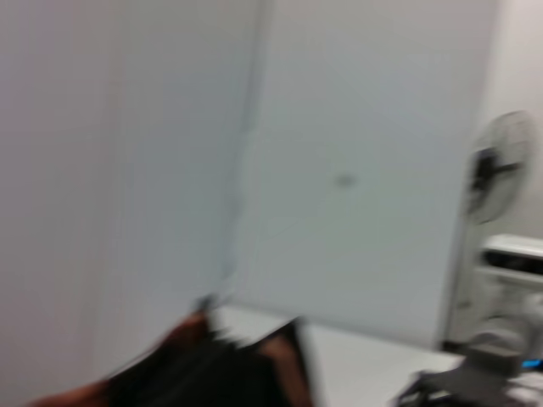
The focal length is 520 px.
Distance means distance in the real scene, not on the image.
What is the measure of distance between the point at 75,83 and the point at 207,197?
320mm

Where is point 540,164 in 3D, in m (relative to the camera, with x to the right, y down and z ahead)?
(0.996, -0.152, 1.891)

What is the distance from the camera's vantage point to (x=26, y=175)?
47.4cm

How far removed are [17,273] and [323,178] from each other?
57.4 cm

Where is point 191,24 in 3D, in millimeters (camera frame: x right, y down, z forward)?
(-96, -234, 669)

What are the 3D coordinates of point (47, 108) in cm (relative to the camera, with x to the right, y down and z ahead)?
(-20.3, -9.1, 48.5)

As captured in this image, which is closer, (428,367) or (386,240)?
(428,367)

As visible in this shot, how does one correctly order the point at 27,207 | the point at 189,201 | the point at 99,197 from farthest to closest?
the point at 189,201
the point at 99,197
the point at 27,207

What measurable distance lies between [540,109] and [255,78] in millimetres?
1435

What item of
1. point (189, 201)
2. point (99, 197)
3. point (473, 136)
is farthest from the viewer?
point (473, 136)

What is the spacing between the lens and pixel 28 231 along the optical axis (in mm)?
489

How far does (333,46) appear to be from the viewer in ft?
2.952

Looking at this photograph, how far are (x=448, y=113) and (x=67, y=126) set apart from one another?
1.972 ft

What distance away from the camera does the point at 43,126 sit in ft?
1.585

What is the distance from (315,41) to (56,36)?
0.527m

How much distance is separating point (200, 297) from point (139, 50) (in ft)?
1.350

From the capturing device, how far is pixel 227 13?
29.27 inches

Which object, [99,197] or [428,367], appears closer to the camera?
[99,197]

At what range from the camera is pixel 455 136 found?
850 millimetres

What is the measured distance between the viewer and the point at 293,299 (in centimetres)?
98.6

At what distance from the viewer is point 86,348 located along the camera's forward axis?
1.964 ft

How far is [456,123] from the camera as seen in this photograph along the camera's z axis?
2.779 feet

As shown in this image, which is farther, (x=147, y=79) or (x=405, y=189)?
(x=405, y=189)
